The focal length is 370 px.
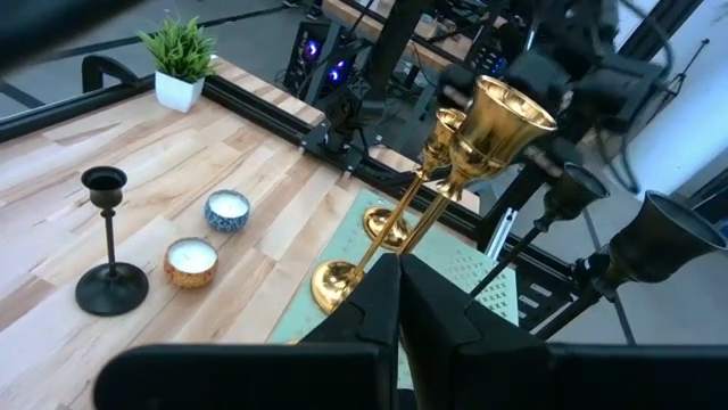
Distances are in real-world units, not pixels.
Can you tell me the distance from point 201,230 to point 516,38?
1.650 ft

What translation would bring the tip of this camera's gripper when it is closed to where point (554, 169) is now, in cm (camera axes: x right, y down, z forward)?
(19.6, -6.2, 29.3)

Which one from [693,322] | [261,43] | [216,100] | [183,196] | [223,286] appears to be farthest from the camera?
[261,43]

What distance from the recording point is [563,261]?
0.855 meters

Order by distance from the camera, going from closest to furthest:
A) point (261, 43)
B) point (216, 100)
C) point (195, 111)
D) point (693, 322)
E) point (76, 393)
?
1. point (76, 393)
2. point (195, 111)
3. point (216, 100)
4. point (693, 322)
5. point (261, 43)

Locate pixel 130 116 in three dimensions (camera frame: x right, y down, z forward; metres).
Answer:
(-0.434, -0.168, 0.669)

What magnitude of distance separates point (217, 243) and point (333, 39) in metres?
1.806

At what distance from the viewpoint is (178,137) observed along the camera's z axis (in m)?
0.685

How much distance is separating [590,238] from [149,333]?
369.8 centimetres

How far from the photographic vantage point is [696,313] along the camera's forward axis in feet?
9.520

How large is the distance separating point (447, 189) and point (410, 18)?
538mm

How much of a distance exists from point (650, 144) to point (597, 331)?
2571mm

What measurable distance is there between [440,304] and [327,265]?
302 mm

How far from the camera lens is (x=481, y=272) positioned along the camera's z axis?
0.479 metres

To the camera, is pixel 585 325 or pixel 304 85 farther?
pixel 304 85

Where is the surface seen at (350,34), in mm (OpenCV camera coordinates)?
(-98, -1076, 2275)

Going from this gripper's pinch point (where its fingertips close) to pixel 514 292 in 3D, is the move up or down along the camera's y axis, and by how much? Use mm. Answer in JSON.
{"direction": "down", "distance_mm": 89}

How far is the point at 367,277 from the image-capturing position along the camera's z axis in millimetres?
86

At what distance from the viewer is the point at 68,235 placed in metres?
0.457

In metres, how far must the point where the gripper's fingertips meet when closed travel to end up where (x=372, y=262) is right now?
0.324

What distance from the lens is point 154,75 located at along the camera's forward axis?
2.475 ft

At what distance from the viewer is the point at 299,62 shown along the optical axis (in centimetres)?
281.7

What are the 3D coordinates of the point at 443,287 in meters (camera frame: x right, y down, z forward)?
(0.017, 0.017, 0.081)

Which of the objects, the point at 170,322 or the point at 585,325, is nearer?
the point at 170,322

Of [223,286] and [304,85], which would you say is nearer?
[223,286]

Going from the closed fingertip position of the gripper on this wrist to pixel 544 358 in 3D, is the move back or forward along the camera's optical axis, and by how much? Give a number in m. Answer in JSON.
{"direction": "back", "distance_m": 0.074}

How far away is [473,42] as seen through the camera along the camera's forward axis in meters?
2.141
